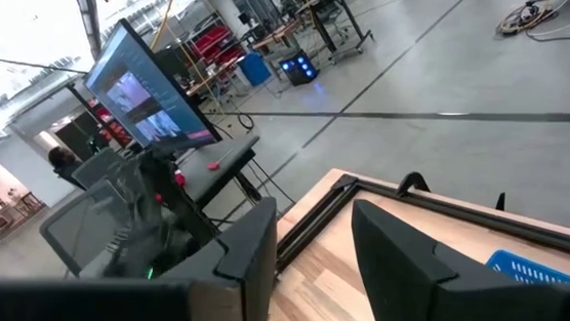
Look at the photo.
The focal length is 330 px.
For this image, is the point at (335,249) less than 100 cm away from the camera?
Yes.

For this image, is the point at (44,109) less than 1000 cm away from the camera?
Yes.

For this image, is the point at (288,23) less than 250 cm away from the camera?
No.

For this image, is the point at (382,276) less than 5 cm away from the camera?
No.

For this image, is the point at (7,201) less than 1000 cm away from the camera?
Yes.

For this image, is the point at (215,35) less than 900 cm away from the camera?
Yes.

